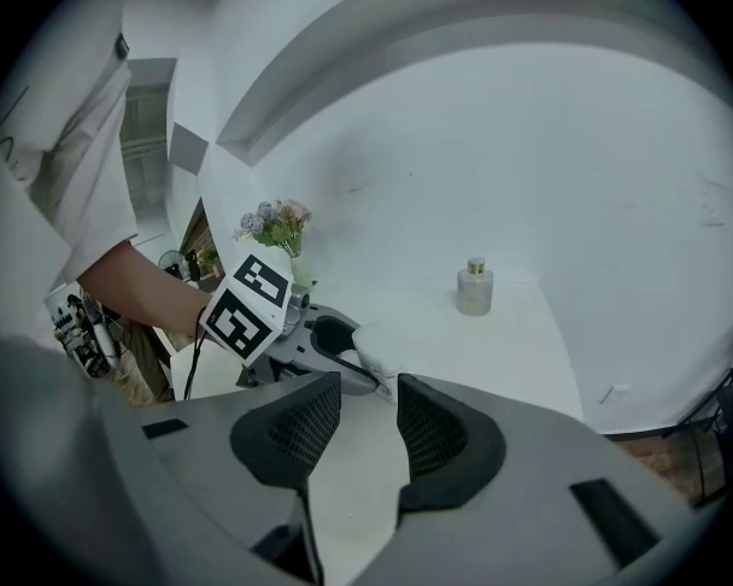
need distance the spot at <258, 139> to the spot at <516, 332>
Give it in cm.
They're about 111.7 centimetres apart.
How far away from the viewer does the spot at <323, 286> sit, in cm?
Estimated at 63.3 centimetres.
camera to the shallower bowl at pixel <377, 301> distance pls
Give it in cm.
This photo doesn't show any shallower bowl.
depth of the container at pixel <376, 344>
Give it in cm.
The depth is 19.5 centimetres.
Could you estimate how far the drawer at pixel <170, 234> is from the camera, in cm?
This photo doesn't show any drawer.
